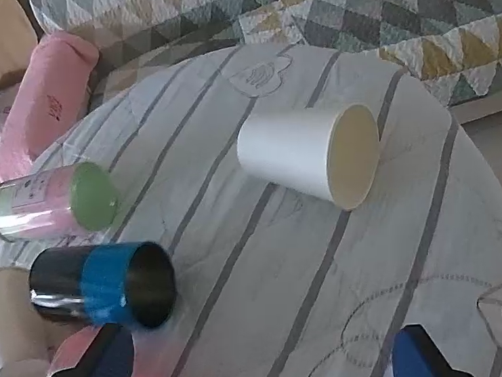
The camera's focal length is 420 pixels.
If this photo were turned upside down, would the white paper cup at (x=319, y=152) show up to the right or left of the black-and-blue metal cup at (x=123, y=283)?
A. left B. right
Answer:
A
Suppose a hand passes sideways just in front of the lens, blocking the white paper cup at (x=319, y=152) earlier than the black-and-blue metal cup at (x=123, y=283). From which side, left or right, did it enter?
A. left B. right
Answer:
B
